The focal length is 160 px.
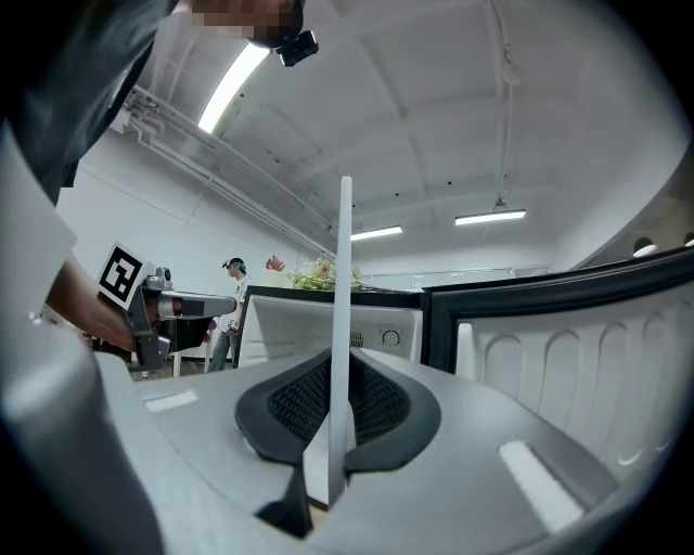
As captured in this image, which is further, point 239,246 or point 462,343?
point 239,246

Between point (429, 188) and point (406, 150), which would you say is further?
point (429, 188)

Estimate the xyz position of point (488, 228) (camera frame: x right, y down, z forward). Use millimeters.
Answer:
(3522, -1142, 3259)

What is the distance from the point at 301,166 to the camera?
115.37 inches

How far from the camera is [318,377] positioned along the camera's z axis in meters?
0.08

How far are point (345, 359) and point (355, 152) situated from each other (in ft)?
10.88

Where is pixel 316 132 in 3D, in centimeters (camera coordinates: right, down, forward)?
(-51.3, -236.1, 221.8)

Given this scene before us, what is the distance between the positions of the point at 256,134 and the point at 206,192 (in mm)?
1378

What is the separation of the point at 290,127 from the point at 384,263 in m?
3.96

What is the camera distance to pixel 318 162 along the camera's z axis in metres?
2.81

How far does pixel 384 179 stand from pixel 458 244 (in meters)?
2.54

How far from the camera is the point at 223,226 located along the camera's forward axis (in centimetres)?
262.0

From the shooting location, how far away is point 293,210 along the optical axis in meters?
3.61

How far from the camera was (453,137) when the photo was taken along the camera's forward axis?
1.87 m

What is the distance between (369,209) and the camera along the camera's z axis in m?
3.96

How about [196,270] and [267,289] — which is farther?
[196,270]

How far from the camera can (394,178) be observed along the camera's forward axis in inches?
117.28
